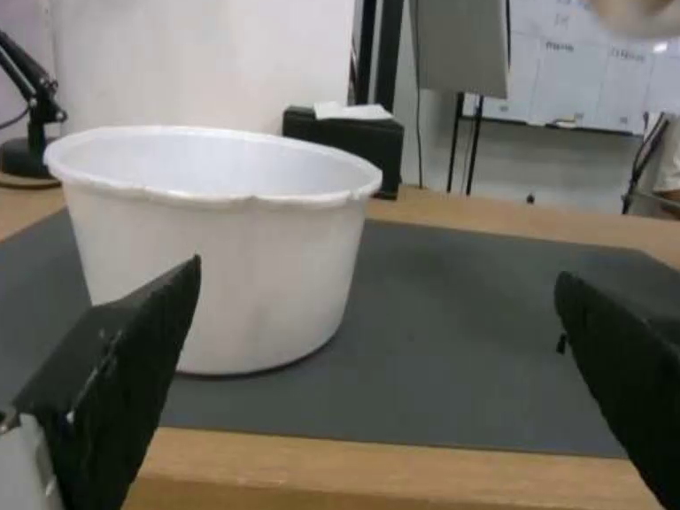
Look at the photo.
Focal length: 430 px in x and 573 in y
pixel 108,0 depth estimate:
76.7 cm.
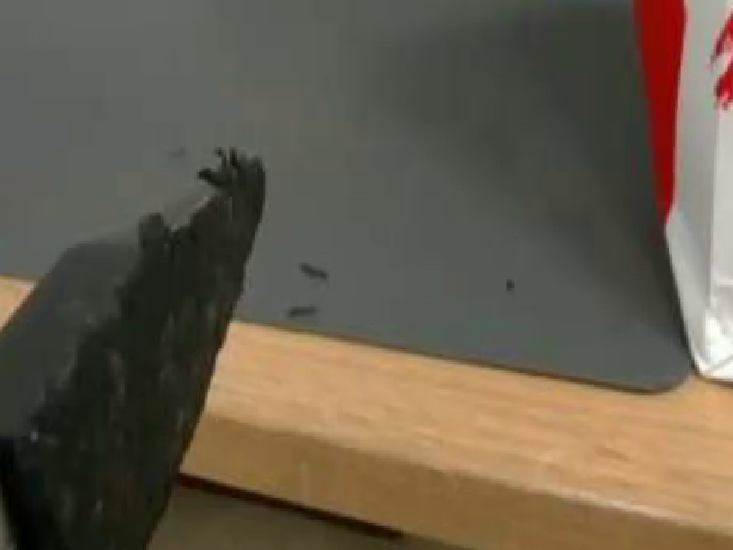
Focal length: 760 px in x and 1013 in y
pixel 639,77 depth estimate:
42.9 cm.
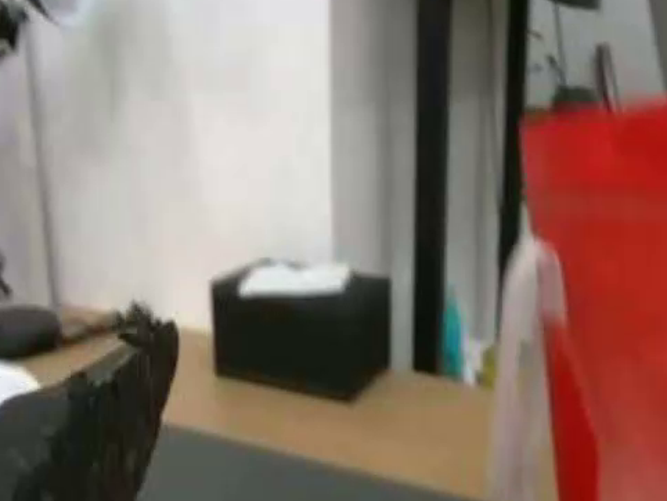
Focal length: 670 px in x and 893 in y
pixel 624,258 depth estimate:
23.3 cm.
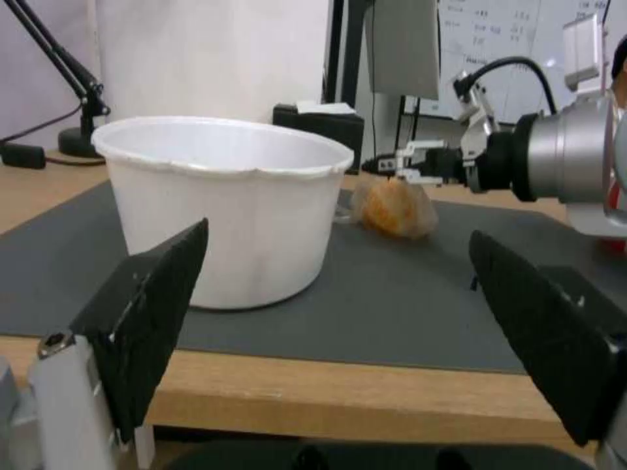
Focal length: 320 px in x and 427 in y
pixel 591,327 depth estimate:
7.3 cm.
